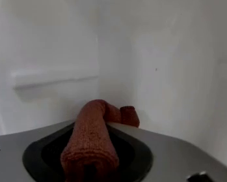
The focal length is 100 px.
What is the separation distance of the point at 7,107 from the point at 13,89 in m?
0.018

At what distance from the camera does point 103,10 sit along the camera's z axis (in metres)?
0.137

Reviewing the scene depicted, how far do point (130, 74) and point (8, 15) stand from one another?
6.84 inches

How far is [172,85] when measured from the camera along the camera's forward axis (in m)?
0.147

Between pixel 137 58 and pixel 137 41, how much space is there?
2.6 cm

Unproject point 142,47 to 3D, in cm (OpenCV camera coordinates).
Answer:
(4.8, -6.5, 14.5)

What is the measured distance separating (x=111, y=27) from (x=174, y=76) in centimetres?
12.7

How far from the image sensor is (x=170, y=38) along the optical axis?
129 millimetres

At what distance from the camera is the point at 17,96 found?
6.6 centimetres

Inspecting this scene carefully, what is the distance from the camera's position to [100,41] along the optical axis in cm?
15.4

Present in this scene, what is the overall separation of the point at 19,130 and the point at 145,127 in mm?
183

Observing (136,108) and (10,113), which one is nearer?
(10,113)

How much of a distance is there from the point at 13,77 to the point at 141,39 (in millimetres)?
172

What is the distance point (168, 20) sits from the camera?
0.120m

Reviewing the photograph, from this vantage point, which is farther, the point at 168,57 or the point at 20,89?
the point at 168,57

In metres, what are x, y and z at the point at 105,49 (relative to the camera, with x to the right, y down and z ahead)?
(-0.012, -0.071, 0.158)

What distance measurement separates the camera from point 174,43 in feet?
0.425

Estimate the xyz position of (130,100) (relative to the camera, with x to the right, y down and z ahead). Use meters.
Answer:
(0.030, 0.016, 0.173)

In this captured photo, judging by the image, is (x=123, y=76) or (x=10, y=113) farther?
(x=123, y=76)

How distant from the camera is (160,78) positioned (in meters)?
0.150

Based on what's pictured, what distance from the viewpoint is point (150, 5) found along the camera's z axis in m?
0.117
